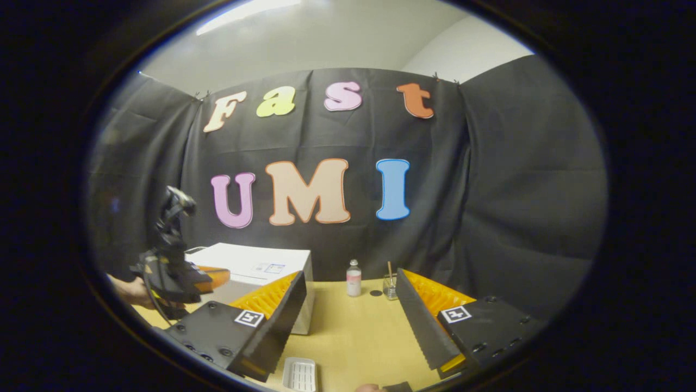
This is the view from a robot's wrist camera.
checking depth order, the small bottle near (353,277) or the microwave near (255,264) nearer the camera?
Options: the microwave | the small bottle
the microwave
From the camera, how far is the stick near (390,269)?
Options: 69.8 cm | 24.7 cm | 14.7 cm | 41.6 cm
69.8 cm
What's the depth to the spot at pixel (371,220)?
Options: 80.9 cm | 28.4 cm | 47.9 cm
80.9 cm
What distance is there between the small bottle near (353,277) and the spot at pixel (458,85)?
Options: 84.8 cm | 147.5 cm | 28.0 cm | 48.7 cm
147.5 cm
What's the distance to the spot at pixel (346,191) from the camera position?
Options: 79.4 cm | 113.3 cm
79.4 cm
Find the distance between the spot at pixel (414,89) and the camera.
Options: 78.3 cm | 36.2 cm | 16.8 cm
78.3 cm
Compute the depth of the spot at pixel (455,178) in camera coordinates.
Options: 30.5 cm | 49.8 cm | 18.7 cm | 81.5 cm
81.5 cm
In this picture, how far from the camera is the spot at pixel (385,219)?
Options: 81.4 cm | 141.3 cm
81.4 cm
